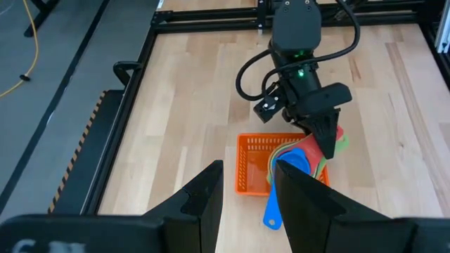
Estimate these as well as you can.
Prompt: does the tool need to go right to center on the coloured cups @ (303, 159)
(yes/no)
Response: yes

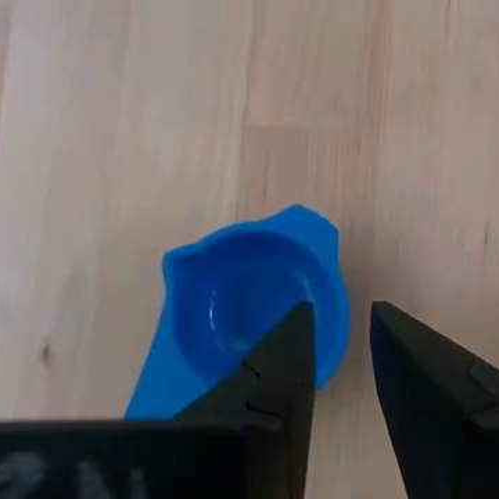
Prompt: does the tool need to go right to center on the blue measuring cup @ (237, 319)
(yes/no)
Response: no

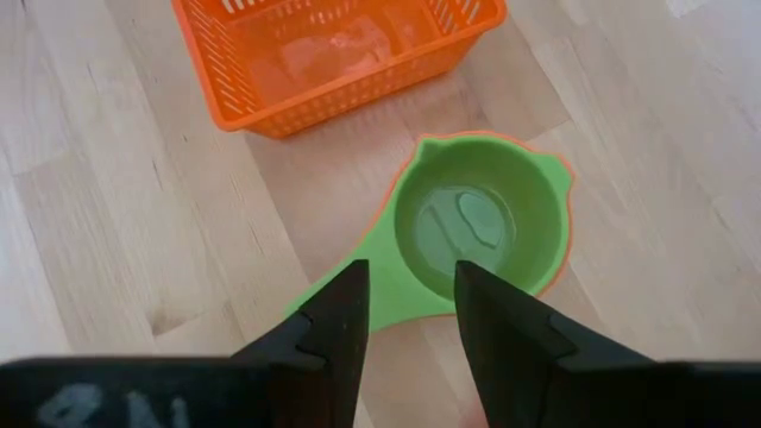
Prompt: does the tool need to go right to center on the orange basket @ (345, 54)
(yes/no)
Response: no

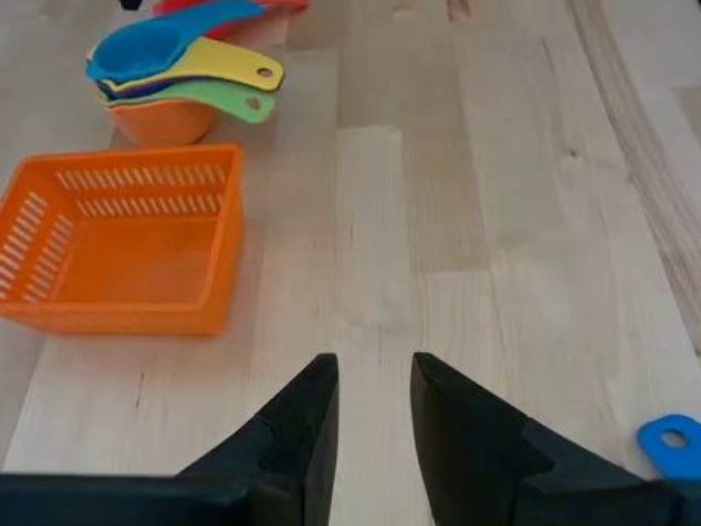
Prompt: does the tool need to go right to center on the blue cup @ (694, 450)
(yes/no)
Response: yes

